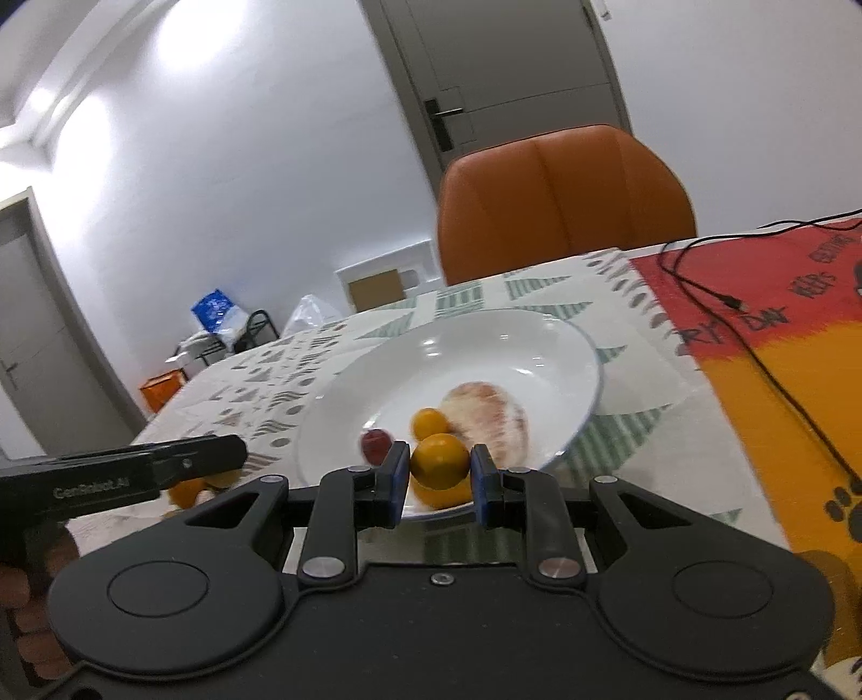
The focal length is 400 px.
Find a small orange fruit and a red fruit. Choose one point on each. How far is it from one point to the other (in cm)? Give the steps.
Small orange fruit: pixel (429, 421), depth ~ 25.6 cm
Red fruit: pixel (375, 443), depth ~ 25.9 cm
Difference across the image ~ 3.9 cm
Depth difference = 25.9 - 25.6 = 0.3 cm
Straight-line distance = sqrt(difference across the image**2 + depth difference**2) = sqrt(3.9**2 + 0.3**2) = 3.9 cm
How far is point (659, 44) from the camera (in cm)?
93.5
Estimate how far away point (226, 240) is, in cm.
175.9
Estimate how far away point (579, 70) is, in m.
1.25
